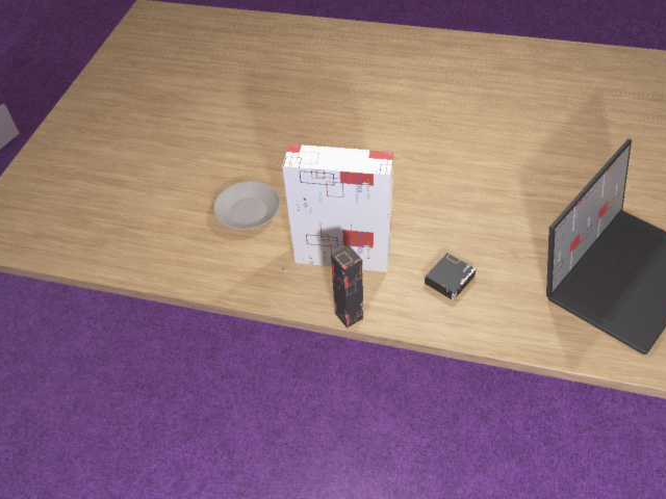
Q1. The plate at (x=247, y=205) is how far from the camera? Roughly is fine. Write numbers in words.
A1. Five feet.

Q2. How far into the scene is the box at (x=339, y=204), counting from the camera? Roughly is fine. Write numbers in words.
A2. Five feet.

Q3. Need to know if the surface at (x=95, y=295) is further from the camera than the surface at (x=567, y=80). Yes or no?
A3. Yes.

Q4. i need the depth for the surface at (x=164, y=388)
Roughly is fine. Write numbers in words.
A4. Seven feet.

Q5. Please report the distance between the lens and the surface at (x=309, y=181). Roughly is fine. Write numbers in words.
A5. Four feet.

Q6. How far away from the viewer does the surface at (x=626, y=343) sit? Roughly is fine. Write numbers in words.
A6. Five feet.

